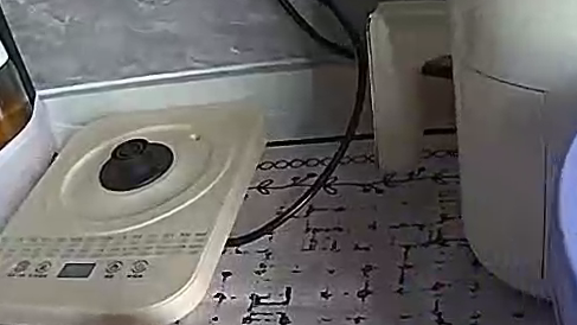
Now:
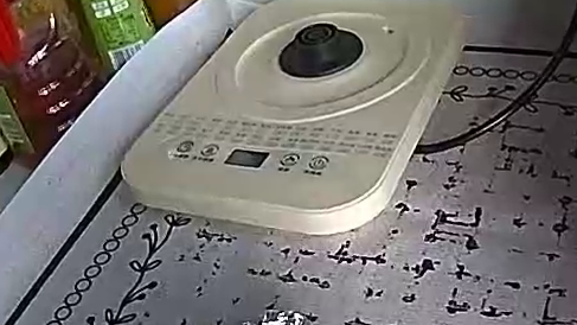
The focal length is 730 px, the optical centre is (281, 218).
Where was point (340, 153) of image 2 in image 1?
[158, 255]
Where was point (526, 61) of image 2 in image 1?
[323, 148]
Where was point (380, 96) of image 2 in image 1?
[191, 199]
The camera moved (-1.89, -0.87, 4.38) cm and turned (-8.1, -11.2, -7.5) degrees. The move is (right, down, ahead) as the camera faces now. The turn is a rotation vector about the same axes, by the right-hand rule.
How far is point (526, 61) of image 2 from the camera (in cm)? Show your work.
In image 1: (323, 148)
Lens distortion: too large to triangulate
Depth by eye ≈ 47.0 cm
